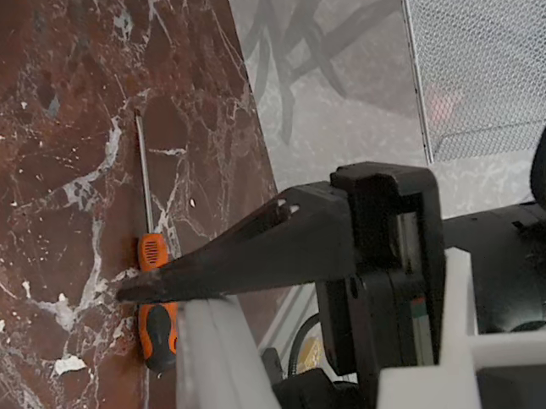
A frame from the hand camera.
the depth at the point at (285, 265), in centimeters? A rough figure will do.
17 centimeters
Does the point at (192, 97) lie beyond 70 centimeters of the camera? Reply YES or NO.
NO
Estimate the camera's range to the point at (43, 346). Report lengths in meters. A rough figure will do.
0.36 meters
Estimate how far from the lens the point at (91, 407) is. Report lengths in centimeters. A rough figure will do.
39 centimeters
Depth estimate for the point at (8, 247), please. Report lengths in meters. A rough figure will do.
0.34 meters
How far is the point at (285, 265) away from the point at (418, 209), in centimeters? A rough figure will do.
4 centimeters
